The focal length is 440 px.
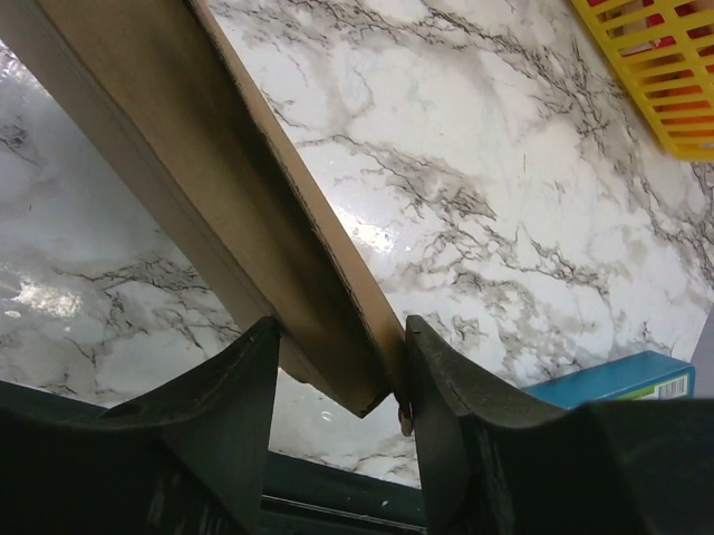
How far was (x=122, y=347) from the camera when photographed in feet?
0.775

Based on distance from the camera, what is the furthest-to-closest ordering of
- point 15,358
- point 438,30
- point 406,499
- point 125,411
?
1. point 406,499
2. point 438,30
3. point 15,358
4. point 125,411

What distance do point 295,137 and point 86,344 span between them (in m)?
0.162

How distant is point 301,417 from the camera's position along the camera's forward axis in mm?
282

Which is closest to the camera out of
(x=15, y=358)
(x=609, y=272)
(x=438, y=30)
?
(x=15, y=358)

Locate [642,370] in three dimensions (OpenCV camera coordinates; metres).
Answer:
(0.243, 0.087, 0.373)

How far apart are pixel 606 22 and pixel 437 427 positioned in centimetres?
34.5

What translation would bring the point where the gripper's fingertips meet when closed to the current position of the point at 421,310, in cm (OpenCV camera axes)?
(4.9, 0.9, 15.8)

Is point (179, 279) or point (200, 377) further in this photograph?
point (179, 279)

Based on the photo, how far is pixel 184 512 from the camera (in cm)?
6.9

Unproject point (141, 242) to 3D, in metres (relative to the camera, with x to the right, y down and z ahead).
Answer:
(-0.117, -0.015, 0.234)

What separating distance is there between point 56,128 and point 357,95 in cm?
16.4

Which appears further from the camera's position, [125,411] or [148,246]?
[148,246]

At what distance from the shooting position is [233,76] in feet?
0.371

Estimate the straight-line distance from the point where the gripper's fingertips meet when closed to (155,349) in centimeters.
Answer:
14.5

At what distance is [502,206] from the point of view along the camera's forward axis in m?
0.324

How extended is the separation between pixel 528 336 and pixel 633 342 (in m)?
0.130

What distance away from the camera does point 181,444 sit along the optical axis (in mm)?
66

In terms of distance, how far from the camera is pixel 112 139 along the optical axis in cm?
13.2

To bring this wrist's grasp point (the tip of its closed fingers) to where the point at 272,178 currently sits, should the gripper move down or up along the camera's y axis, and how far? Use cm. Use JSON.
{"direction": "up", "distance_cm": 4.6}

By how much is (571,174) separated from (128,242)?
1.050 feet

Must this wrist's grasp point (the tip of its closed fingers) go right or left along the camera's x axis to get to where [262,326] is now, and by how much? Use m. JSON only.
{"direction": "left", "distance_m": 0.024}

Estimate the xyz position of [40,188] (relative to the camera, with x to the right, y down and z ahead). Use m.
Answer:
(-0.158, -0.040, 0.214)

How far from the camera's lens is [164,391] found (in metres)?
0.086

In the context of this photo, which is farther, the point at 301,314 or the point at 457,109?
the point at 457,109

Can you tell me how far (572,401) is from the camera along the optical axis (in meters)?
0.330
